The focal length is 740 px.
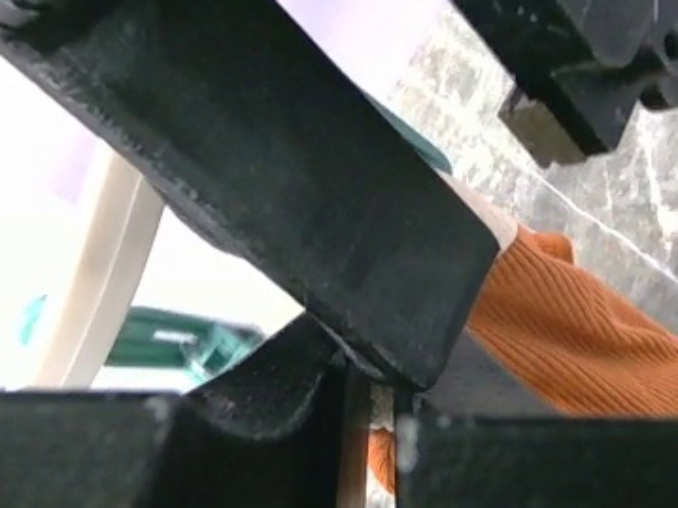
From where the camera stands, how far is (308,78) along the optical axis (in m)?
0.072

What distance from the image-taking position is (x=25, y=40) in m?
0.056

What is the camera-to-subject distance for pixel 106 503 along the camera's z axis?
0.114 feet

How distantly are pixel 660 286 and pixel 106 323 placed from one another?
38.1cm

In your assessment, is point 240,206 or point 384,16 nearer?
point 240,206

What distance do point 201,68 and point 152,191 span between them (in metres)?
0.063

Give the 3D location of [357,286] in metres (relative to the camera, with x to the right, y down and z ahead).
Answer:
(0.002, 0.003, 0.078)

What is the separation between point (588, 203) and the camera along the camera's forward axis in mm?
480

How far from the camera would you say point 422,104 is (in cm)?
60.2

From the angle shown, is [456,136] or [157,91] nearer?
[157,91]

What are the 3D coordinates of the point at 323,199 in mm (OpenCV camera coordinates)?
(-1, -6, 74)

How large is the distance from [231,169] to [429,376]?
0.035 meters

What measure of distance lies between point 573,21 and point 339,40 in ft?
1.781

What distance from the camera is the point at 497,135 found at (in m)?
0.545

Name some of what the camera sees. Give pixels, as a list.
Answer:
- underwear (614, 338)

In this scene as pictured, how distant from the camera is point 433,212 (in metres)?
0.083

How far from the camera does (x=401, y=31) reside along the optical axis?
614 millimetres

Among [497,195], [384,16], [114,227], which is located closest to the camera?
[114,227]
